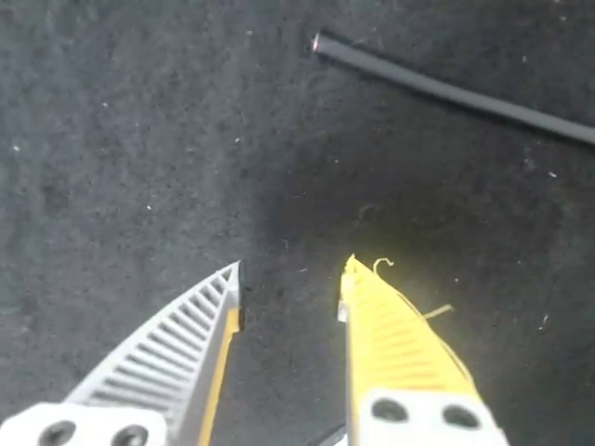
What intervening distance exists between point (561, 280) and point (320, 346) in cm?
8.3

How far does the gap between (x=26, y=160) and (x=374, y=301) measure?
0.104 m

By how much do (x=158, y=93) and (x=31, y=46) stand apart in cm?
3.3

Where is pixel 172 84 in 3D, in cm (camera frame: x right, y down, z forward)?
(-3.0, -3.5, 11.3)

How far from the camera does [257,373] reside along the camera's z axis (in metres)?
0.156

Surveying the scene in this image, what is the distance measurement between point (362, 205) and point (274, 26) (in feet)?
0.183

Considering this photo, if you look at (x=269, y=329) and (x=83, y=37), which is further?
(x=269, y=329)

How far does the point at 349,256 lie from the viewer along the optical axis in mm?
136

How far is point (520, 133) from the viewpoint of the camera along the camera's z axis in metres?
0.119

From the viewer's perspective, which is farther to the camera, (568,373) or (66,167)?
(568,373)

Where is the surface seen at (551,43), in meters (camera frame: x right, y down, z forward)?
(0.069, -0.045, 0.110)

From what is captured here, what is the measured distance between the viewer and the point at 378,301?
10.5 centimetres

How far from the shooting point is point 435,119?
4.63 inches

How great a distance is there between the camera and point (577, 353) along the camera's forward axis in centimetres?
15.3

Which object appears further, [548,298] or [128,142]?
[548,298]

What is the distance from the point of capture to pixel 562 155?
122mm

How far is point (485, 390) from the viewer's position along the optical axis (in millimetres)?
159
